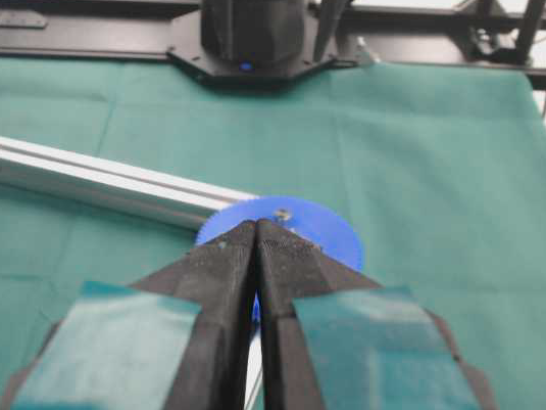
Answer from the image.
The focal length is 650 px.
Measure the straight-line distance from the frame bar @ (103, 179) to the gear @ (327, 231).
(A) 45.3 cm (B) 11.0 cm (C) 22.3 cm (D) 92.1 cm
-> C
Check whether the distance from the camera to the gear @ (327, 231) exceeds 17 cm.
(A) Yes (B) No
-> A
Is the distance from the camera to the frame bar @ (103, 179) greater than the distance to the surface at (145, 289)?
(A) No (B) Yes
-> B
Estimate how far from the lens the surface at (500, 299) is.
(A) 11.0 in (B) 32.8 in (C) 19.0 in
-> C
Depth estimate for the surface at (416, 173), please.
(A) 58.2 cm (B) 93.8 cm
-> A
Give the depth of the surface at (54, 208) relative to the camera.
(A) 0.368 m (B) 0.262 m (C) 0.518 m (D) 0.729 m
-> C
